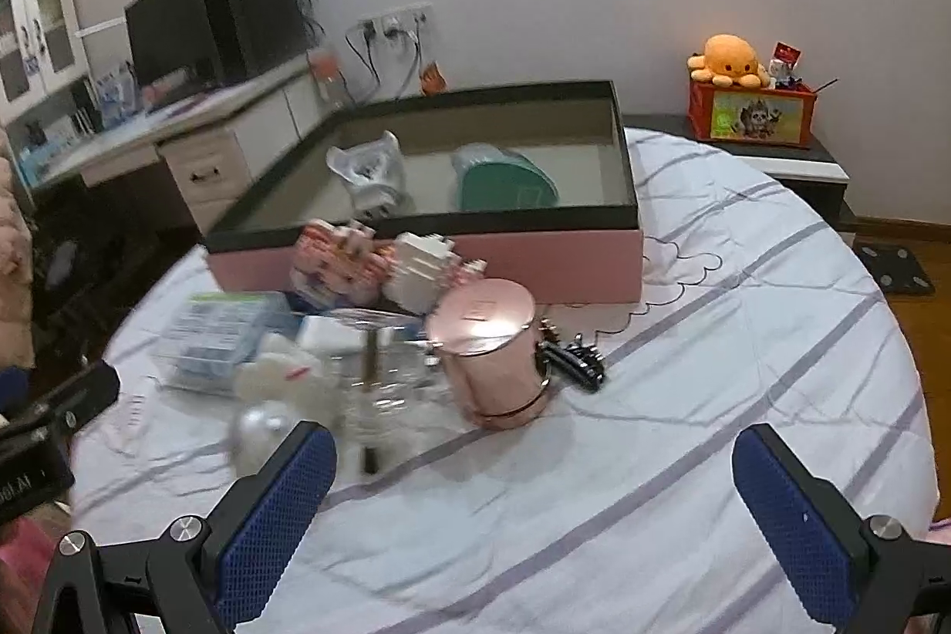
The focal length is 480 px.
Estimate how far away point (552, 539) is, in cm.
16.0
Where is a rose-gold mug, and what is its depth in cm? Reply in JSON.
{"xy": [494, 355], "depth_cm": 18.0}
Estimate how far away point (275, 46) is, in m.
1.095
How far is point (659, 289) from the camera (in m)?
0.262
